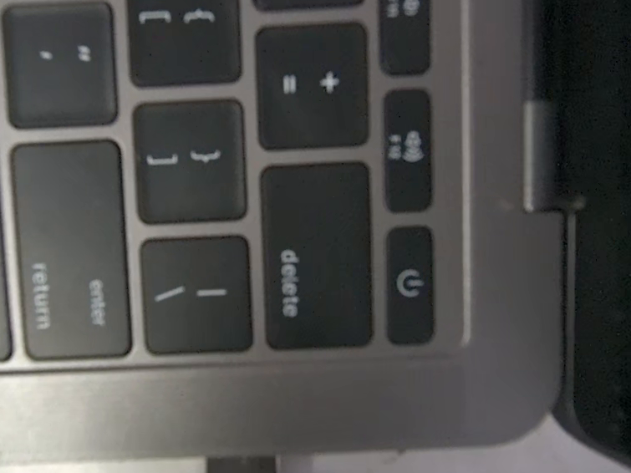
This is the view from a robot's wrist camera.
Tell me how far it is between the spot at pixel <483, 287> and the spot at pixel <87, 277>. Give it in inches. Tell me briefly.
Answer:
Approximately 2.4 in.
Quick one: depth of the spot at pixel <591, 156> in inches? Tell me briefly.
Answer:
Roughly 3.5 in from the viewpoint.
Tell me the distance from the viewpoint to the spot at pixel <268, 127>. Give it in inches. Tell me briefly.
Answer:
Maybe 3.3 in.
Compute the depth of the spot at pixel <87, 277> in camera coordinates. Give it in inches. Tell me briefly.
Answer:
Approximately 3.3 in.
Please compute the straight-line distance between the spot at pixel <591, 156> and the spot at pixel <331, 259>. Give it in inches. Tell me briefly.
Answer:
approx 1.6 in
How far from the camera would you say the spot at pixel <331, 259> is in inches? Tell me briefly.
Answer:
3.4 in, roughly.
